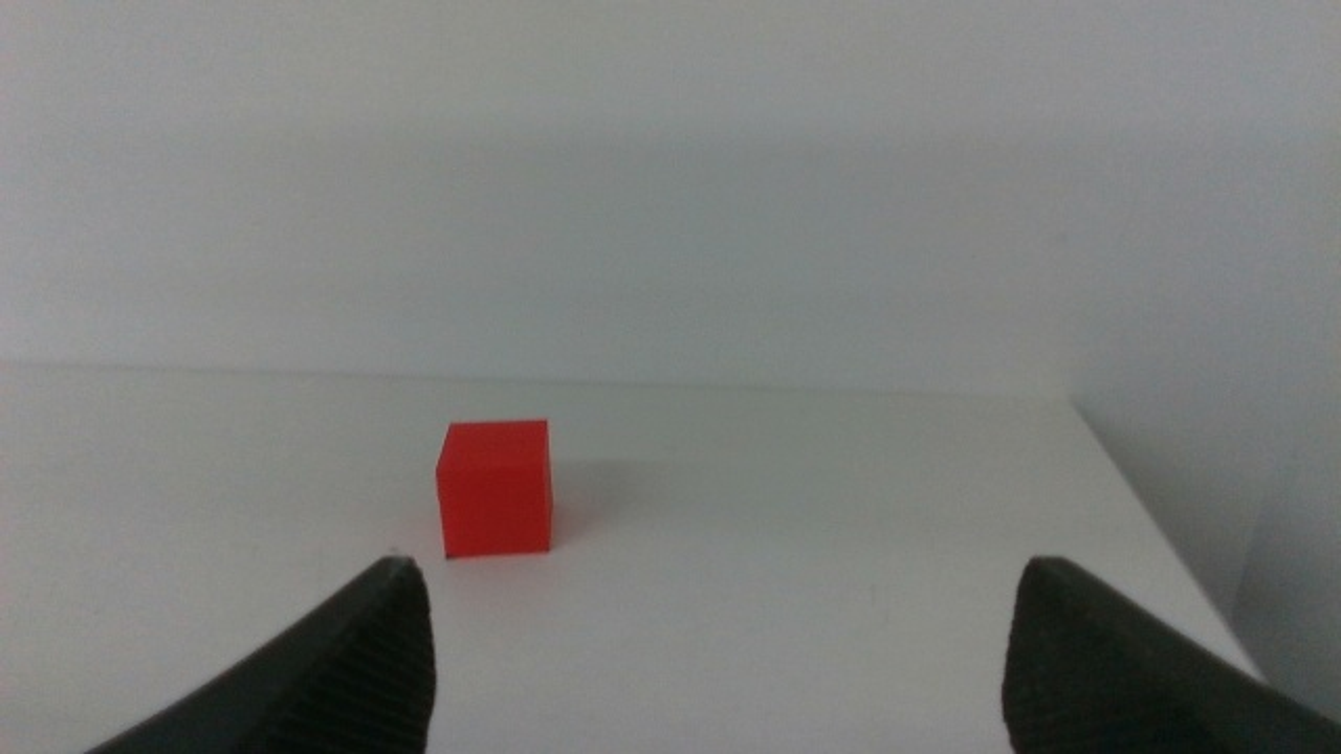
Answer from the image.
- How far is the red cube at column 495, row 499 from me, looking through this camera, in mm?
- 454 mm.
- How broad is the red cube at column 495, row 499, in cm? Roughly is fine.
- 5 cm.
